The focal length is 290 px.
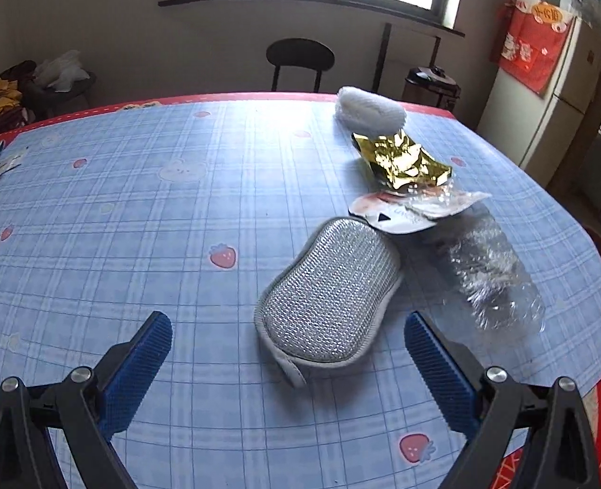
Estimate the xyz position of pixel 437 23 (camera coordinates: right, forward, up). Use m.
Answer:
(0.759, 1.100, 1.173)

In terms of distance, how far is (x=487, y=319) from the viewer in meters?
0.20

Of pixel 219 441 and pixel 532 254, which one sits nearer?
pixel 219 441

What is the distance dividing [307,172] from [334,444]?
29.8cm

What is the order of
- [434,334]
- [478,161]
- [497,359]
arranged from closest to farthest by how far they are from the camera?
[434,334]
[497,359]
[478,161]

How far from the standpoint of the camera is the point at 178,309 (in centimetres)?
22.2

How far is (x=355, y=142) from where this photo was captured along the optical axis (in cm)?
35.9

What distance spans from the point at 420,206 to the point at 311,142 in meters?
0.20

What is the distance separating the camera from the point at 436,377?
83 millimetres

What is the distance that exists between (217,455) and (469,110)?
6.987ft

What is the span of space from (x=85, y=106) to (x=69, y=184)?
959 millimetres

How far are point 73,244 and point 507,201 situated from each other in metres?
0.60

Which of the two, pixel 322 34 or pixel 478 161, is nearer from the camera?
pixel 478 161

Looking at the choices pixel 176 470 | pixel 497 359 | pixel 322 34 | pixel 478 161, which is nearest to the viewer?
pixel 176 470

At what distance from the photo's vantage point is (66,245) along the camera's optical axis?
244mm

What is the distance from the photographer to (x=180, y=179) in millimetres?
328

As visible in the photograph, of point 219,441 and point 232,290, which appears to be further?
point 232,290

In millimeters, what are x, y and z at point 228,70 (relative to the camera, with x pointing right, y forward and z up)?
(-312, 1096, 769)

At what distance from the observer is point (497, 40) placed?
3.688 ft

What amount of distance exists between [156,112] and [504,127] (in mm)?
1786

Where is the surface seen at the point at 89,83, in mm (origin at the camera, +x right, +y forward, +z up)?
(-798, 757, 605)

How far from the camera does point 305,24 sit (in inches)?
40.07

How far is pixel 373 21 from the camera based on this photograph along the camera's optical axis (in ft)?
3.48
